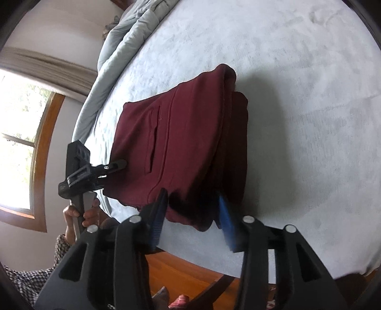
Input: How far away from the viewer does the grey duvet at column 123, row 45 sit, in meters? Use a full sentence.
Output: The distance from the camera to the grey duvet at column 123, row 45 is 0.597m.
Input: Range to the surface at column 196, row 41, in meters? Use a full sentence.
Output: The surface at column 196, row 41 is at a depth of 0.324m.
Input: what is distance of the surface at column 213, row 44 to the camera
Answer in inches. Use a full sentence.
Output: Measured from the camera, the surface at column 213, row 44 is 10.5in away.
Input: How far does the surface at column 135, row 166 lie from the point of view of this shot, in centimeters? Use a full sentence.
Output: From where the picture was taken, the surface at column 135, row 166 is about 21.9cm away.
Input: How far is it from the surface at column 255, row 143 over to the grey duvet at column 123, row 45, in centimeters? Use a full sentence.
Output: In the real scene, the surface at column 255, row 143 and the grey duvet at column 123, row 45 are separated by 90.4cm, point to point.
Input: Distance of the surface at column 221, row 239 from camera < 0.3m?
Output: yes
